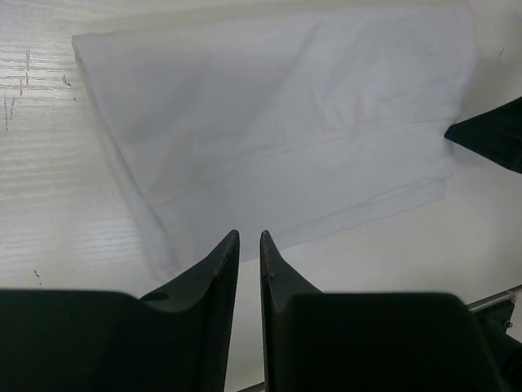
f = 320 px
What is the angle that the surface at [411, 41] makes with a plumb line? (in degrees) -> 90 deg
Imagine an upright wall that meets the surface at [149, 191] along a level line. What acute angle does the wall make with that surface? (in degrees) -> 90 deg
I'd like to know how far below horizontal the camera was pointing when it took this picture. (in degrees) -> 59 deg
